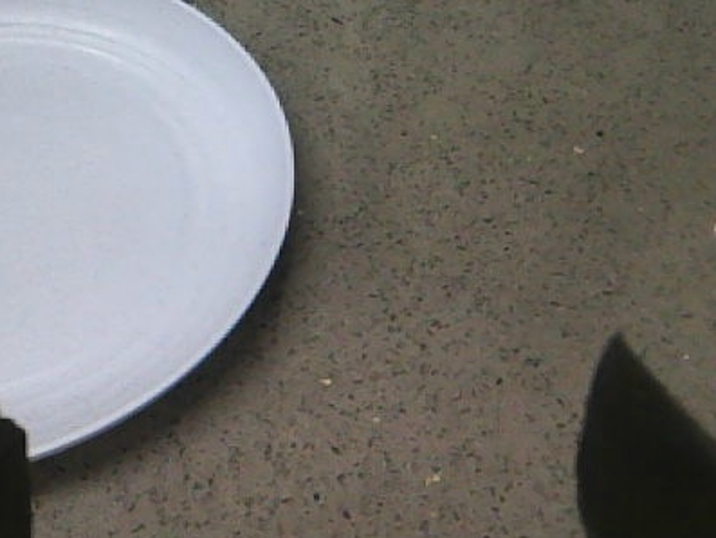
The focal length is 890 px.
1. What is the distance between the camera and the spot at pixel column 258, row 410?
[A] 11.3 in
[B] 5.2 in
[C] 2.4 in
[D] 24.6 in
[A] 11.3 in
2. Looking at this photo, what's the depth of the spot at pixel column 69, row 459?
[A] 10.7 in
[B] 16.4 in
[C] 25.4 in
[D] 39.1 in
[A] 10.7 in
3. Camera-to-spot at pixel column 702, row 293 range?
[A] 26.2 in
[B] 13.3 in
[B] 13.3 in
